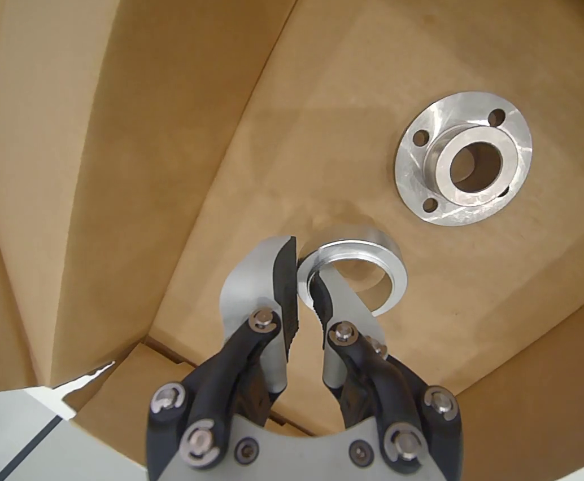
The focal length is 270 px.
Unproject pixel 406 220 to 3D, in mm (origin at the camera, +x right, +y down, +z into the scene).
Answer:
(58, -10, 134)

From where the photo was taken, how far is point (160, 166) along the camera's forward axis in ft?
0.390

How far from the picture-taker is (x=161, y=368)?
0.193m

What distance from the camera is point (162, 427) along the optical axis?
0.211 feet

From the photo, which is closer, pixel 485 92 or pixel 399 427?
pixel 399 427

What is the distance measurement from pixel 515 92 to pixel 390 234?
7.8 cm

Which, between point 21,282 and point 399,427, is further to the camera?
point 21,282

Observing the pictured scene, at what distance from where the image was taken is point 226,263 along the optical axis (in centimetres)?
16.7

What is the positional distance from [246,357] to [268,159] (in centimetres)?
9.7

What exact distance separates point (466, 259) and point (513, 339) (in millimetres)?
59

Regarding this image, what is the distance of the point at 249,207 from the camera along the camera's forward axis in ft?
0.498

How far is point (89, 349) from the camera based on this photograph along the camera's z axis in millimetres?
161

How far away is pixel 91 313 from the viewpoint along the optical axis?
0.469ft

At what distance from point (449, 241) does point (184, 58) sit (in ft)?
0.449

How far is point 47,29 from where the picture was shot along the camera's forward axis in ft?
0.316

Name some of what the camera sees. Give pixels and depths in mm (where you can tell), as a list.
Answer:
- metal ring (357, 241)
- metal flange (407, 168): 120 mm
- cardboard box (121, 131): 97 mm

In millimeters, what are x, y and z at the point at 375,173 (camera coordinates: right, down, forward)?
(40, -32, 130)

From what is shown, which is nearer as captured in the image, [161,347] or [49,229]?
[49,229]
